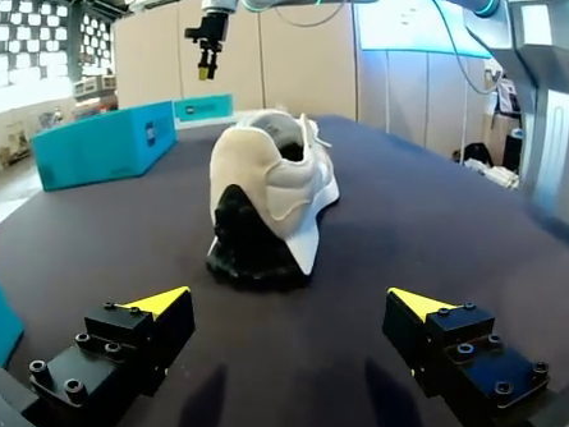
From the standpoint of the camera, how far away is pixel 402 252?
238mm

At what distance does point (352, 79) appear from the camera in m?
2.082

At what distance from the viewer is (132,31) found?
6.277ft

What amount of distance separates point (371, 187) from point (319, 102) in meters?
2.065

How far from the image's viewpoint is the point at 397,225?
0.282 meters

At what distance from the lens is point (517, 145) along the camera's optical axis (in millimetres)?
1719

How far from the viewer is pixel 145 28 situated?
6.259ft

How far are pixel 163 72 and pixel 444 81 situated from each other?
2.804 meters

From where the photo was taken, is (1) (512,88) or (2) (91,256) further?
(1) (512,88)

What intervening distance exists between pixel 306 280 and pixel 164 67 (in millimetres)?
2642

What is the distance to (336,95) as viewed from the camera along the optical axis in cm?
216.4

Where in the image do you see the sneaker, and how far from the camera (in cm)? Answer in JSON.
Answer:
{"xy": [269, 191], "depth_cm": 18.4}

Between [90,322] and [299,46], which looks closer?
[90,322]

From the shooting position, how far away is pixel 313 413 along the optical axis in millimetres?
116

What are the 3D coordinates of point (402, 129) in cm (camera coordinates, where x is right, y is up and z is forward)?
(118.2, 82.4, 243.8)

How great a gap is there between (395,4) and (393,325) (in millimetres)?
2220

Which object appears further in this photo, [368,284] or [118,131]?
[118,131]

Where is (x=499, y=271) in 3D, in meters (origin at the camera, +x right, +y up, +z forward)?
(0.196, -0.059, 0.188)
